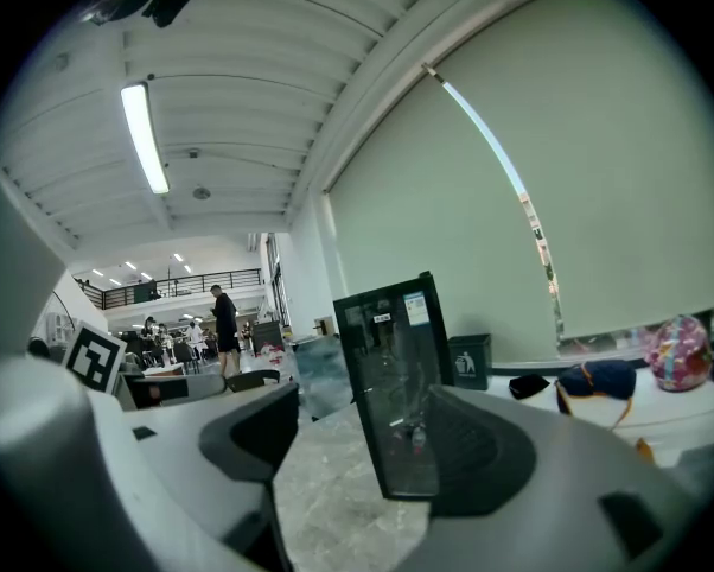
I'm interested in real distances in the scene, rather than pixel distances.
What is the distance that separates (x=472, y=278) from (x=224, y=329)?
352.7cm

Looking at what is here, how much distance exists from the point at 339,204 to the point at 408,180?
100.2cm

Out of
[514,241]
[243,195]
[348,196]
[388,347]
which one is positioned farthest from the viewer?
[243,195]

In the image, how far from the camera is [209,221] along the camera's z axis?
7.470 ft

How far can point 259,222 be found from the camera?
272.2 cm

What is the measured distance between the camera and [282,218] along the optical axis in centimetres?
293.9

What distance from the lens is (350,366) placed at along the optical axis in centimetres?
66.1

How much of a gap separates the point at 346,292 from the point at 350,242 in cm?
56.5

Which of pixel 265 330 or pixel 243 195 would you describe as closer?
pixel 243 195

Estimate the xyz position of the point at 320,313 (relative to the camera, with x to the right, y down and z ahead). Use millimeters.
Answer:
(-466, 357, 2254)

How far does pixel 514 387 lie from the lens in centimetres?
62.0

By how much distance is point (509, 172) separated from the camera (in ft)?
2.19

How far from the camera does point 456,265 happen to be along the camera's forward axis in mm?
1015

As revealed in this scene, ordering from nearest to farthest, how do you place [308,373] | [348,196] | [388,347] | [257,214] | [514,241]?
1. [388,347]
2. [514,241]
3. [308,373]
4. [348,196]
5. [257,214]

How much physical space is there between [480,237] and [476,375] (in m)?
0.76

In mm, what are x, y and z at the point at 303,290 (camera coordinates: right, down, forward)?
(-847, 62, 2743)

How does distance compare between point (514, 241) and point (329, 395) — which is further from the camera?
point (329, 395)

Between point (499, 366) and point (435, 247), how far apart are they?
843 mm

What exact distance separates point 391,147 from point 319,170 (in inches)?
39.64

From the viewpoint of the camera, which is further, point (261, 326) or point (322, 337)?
point (261, 326)

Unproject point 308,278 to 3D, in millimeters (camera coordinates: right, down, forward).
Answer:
(-669, -109, 2446)

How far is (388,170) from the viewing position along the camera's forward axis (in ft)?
4.41

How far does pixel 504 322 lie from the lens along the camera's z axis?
0.80m
